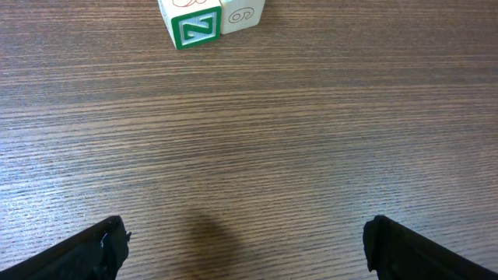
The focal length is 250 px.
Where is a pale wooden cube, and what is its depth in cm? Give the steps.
Position in the image: (191, 15)
Edges: (166, 24), (220, 24)
Apparent size = 220 − 166 = 54 px
Actual size ≈ 3.2 cm
Distance from the camera = focal length × actual size ÷ apparent size = 250 × 3.2 ÷ 54 = 14.8 cm
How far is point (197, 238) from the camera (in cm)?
13.7
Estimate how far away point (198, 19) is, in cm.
14.4
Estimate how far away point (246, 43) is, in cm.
17.3
